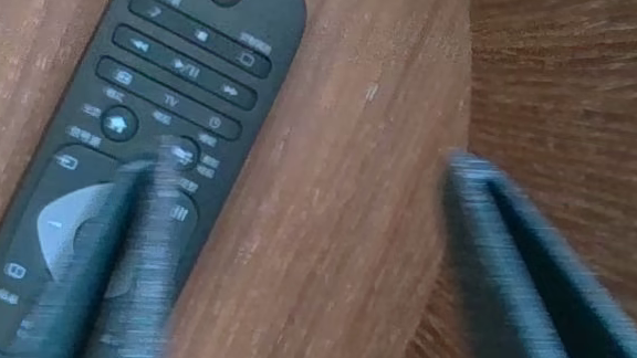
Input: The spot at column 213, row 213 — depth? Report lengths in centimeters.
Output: It's roughly 19.6 cm from the lens.
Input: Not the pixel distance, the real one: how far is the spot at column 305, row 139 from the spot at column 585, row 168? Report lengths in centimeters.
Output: It's about 7.9 cm.
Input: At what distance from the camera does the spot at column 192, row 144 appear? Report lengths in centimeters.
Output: It's 19.1 cm away.
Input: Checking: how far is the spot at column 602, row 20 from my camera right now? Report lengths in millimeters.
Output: That's 158 mm.
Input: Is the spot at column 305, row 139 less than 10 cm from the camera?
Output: no
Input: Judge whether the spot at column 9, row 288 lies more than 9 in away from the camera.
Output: no
